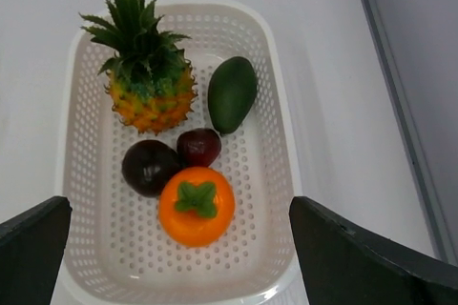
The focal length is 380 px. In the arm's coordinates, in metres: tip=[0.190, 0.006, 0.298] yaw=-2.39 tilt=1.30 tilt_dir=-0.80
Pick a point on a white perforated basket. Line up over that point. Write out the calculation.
White perforated basket: at (123, 266)
Where the gripper would land: (194, 280)
Offset right in the picture ≈ -0.079 m
Offset up in the picture ≈ 0.015 m
Picture right, in the arm's axes = (cos(yaw), sin(yaw)) = (cos(-2.39), sin(-2.39)) = (-0.731, -0.683)
Picture up, in the arm's axes = (-sin(yaw), cos(yaw)) = (0.683, -0.731)
Move = offset right × picture right + offset up × picture up = -0.079 × (-0.731, -0.683) + 0.015 × (0.683, -0.731) = (0.068, 0.043) m
Goal = tip + move = (0.190, 0.006) + (0.068, 0.043) = (0.258, 0.049) m
Distance to move = √(0.068² + 0.043²) = 0.080 m
Lined up before the move (within 0.02 m)? 0.080 ≥ 0.02, so no
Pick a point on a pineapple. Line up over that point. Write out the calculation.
Pineapple: at (148, 71)
Where the gripper would land: (194, 280)
Offset right in the picture ≈ -0.037 m
Offset up in the picture ≈ 0.162 m
Picture right, in the arm's axes = (cos(yaw), sin(yaw)) = (cos(-2.39), sin(-2.39)) = (-0.731, -0.683)
Picture up, in the arm's axes = (-sin(yaw), cos(yaw)) = (0.683, -0.731)
Move = offset right × picture right + offset up × picture up = -0.037 × (-0.731, -0.683) + 0.162 × (0.683, -0.731) = (0.138, -0.093) m
Goal = tip + move = (0.190, 0.006) + (0.138, -0.093) = (0.328, -0.087) m
Distance to move = √(0.138² + (-0.093)²) = 0.166 m
Lined up before the move (within 0.02 m)? 0.166 ≥ 0.02, so no
